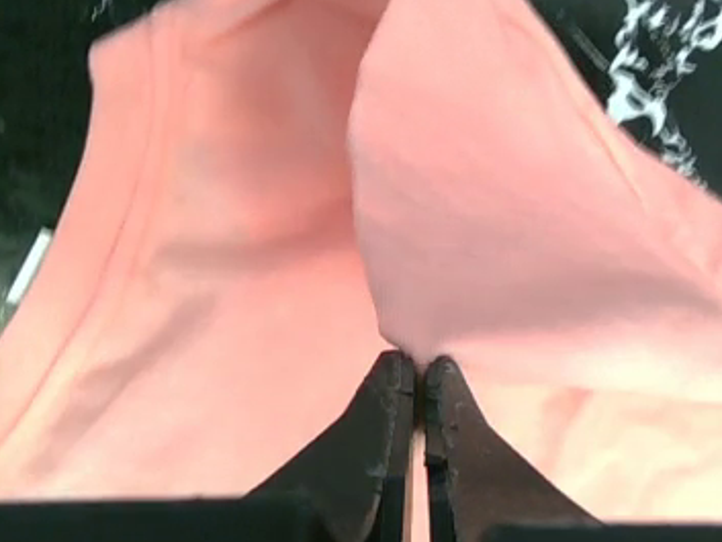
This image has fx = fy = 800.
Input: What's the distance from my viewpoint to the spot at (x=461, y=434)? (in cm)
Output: 10.1 centimetres
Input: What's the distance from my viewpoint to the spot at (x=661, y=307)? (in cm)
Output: 25.0 centimetres
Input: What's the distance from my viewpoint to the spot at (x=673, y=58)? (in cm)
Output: 31.9 centimetres
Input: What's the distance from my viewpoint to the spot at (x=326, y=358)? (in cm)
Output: 29.0 centimetres
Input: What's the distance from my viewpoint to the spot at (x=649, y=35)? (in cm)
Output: 31.5 centimetres
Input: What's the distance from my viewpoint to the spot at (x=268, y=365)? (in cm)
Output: 28.6 centimetres
